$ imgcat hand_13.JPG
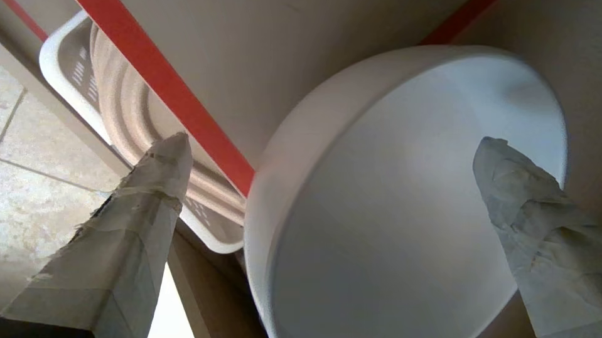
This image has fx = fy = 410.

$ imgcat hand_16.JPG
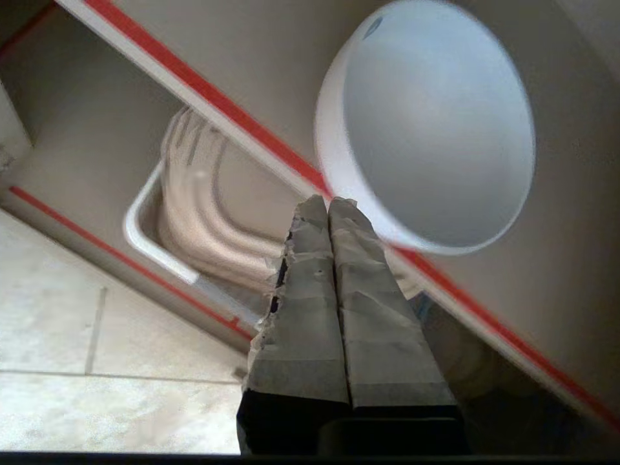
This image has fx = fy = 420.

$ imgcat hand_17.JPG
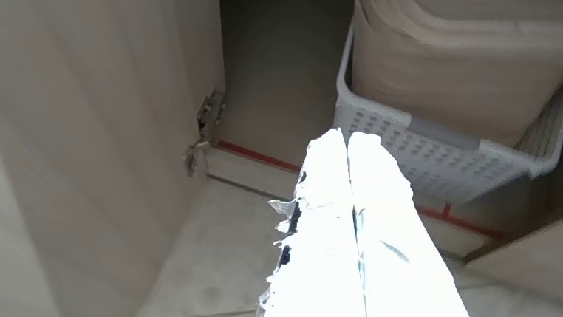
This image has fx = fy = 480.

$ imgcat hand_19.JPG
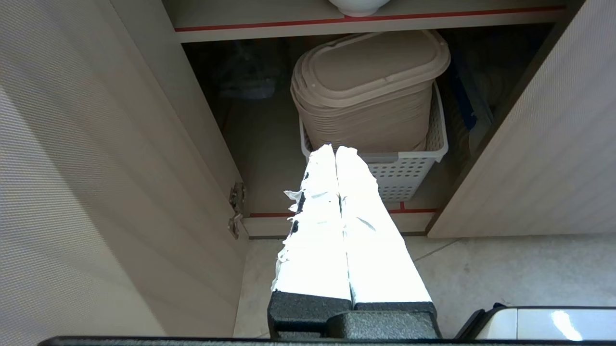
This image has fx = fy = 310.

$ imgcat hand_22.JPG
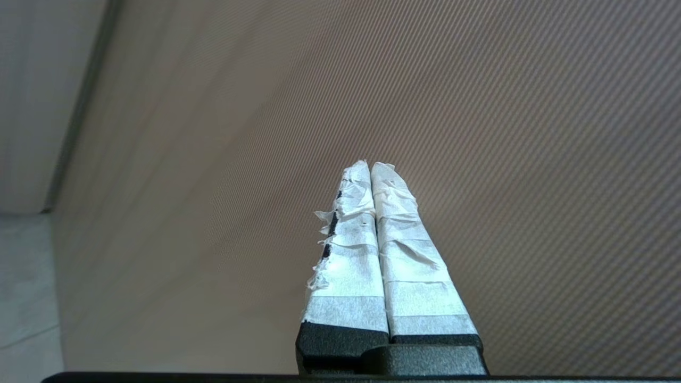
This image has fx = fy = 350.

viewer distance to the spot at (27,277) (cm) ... 63
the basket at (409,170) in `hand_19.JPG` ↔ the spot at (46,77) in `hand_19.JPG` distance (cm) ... 54
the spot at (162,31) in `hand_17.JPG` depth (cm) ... 40
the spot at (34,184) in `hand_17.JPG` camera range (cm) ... 31
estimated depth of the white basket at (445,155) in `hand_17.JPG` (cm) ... 56
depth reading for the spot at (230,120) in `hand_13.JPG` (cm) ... 15
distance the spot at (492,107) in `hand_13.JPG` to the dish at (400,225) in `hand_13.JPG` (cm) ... 6
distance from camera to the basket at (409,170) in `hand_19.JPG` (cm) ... 60
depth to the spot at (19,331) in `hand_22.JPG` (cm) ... 59
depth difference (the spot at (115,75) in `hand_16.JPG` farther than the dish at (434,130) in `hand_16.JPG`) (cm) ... 35
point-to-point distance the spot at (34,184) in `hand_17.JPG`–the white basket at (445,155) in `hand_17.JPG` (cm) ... 43
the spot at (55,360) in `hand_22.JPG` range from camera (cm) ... 60
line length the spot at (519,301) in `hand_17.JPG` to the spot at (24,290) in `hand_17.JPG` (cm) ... 69
